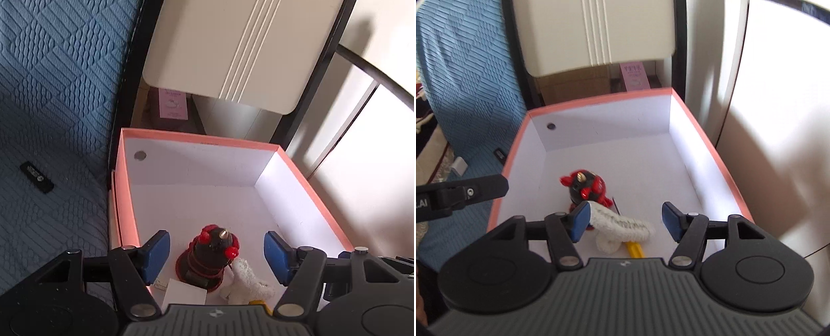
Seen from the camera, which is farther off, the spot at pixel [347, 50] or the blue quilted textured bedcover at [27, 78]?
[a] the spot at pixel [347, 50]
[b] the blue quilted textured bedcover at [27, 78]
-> [a]
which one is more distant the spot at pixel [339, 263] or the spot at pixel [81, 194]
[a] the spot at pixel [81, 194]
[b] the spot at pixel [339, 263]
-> [a]
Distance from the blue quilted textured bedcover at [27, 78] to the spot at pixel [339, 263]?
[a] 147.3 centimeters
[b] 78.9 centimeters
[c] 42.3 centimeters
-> [c]
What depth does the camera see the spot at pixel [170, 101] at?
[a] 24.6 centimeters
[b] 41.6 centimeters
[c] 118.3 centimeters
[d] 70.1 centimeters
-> [c]
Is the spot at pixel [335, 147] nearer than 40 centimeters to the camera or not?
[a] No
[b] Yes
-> [a]
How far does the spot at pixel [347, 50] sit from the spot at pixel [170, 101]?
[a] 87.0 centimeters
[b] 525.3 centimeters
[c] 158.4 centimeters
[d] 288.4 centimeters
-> [a]
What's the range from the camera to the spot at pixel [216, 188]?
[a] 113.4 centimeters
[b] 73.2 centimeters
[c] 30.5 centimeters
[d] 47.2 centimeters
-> [d]
